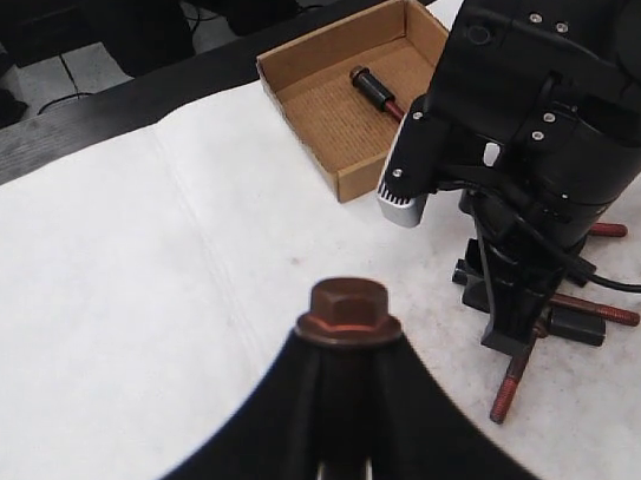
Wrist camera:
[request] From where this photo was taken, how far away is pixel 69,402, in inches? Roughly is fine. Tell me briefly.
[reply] Looking through the camera, pixel 69,402 is about 16 in away.
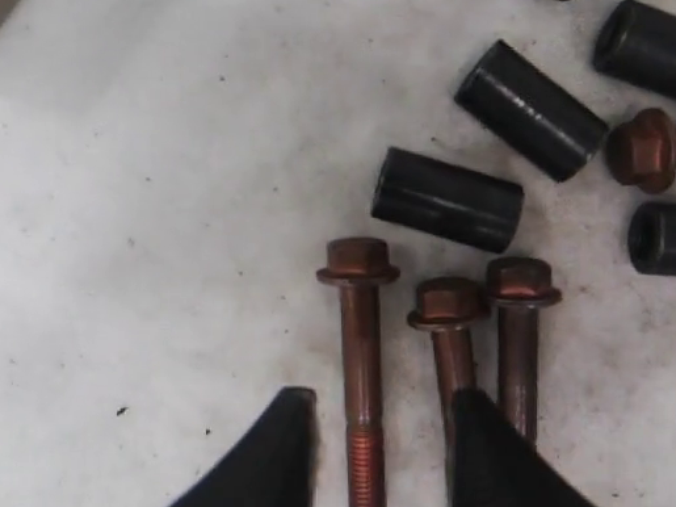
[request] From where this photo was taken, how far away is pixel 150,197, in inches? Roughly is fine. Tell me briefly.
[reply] Looking through the camera, pixel 150,197 is about 6 in away.
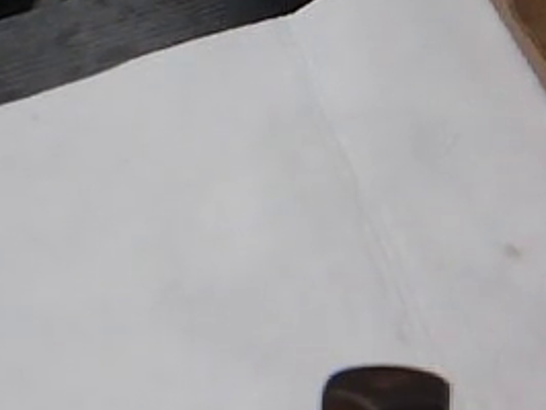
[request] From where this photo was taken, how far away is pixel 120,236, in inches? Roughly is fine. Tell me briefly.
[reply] Looking through the camera, pixel 120,236 is about 19 in away.
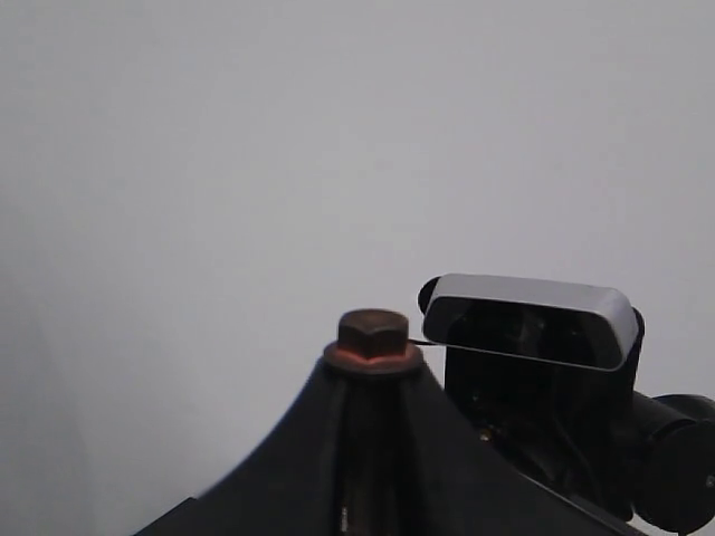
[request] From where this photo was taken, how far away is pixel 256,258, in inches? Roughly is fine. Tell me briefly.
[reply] Looking through the camera, pixel 256,258 is about 27 in away.
